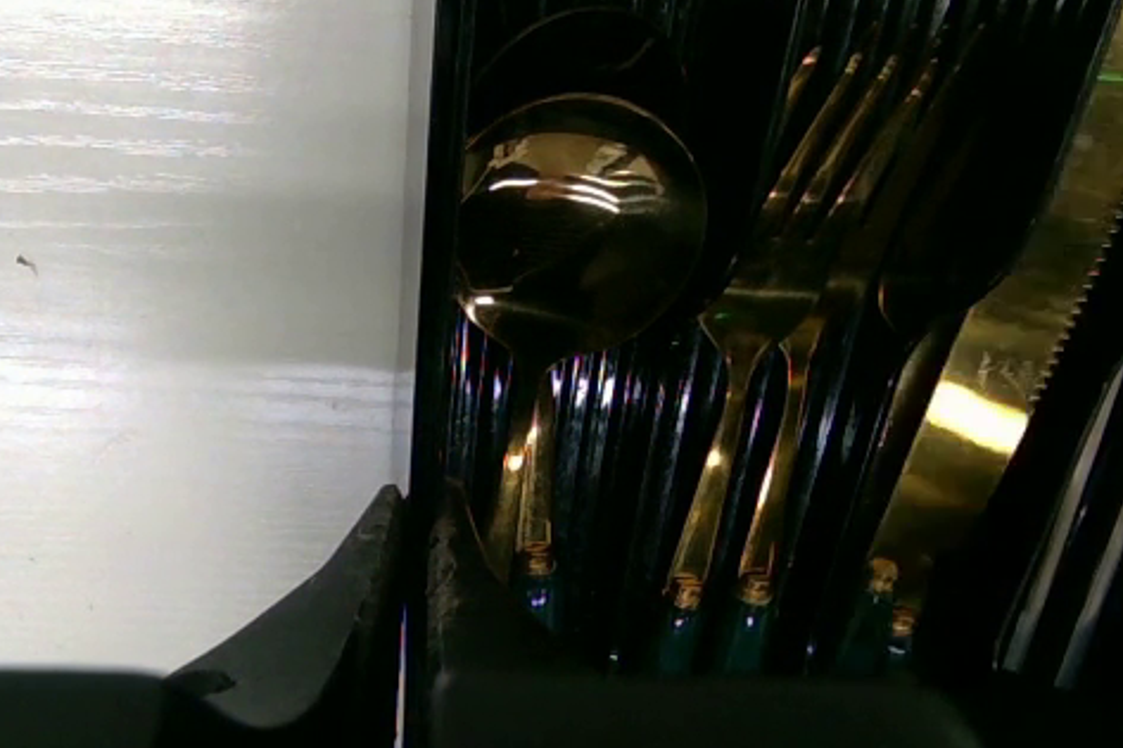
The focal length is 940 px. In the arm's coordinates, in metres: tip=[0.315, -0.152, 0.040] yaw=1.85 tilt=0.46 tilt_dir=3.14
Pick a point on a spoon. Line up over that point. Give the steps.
Spoon: at (580, 222)
Spot straight below the gripper: (404, 428)
Gap right in the image ≈ 0.027 m
Gap up in the image ≈ 0.041 m
Image right, in the arm's axes = (cos(yaw), sin(yaw)) = (cos(1.85), sin(1.85)) = (-0.276, 0.961)
Image up, in the arm's axes = (-sin(yaw), cos(yaw)) = (-0.961, -0.276)
Move = gap right × image right + gap up × image up = 0.027 × (-0.276, 0.961) + 0.041 × (-0.961, -0.276) = (-0.047, 0.015) m
Goal = tip + move = (0.315, -0.152) + (-0.047, 0.015) = (0.268, -0.137) m
Distance to move = √((-0.047)² + 0.015²) = 0.049 m
Already lined up (within 0.02 m)? 0.049 ≥ 0.02, so no
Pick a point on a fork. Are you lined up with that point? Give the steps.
Fork: at (765, 312)
Spot straight below the gripper: (404, 428)
Gap right in the image ≈ 0.063 m
Gap up in the image ≈ 0.023 m
Image right, in the arm's axes = (cos(yaw), sin(yaw)) = (cos(1.85), sin(1.85)) = (-0.276, 0.961)
Image up, in the arm's axes = (-sin(yaw), cos(yaw)) = (-0.961, -0.276)
Move = gap right × image right + gap up × image up = 0.063 × (-0.276, 0.961) + 0.023 × (-0.961, -0.276) = (-0.039, 0.054) m
Goal = tip + move = (0.315, -0.152) + (-0.039, 0.054) = (0.276, -0.098) m
Distance to move = √((-0.039)² + 0.054²) = 0.067 m
Lined up (within 0.02 m)? 0.067 ≥ 0.02, so no
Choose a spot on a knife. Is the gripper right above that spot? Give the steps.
Knife: at (1012, 336)
Spot straight below the gripper: (404, 428)
Gap right in the image ≈ 0.111 m
Gap up in the image ≈ 0.017 m
Image right, in the arm's axes = (cos(yaw), sin(yaw)) = (cos(1.85), sin(1.85)) = (-0.276, 0.961)
Image up, in the arm's axes = (-sin(yaw), cos(yaw)) = (-0.961, -0.276)
Move = gap right × image right + gap up × image up = 0.111 × (-0.276, 0.961) + 0.017 × (-0.961, -0.276) = (-0.047, 0.102) m
Goal = tip + move = (0.315, -0.152) + (-0.047, 0.102) = (0.268, -0.050) m
Distance to move = √((-0.047)² + 0.102²) = 0.112 m
Lined up (within 0.02 m)? 0.112 ≥ 0.02, so no
